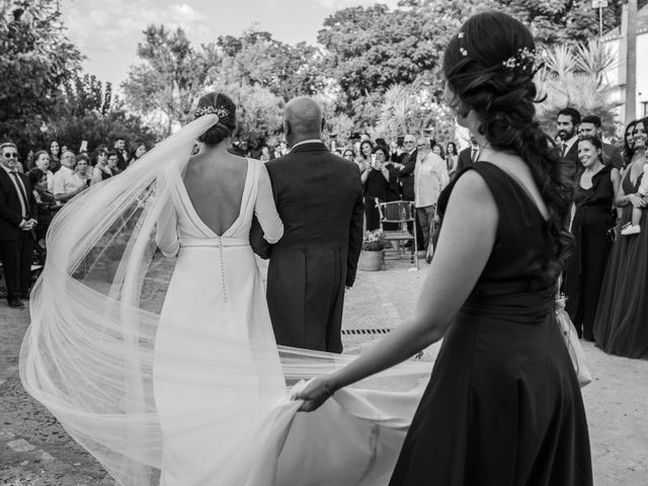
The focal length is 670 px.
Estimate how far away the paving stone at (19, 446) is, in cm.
440.2
